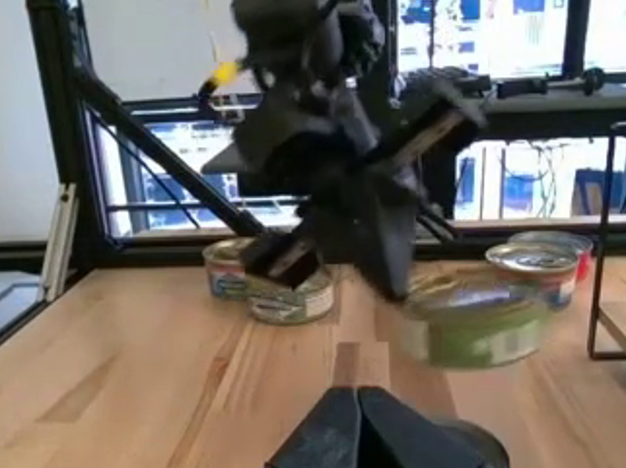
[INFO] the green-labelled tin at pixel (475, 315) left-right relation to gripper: right
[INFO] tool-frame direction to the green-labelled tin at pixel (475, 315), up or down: down
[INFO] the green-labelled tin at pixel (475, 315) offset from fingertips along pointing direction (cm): 24
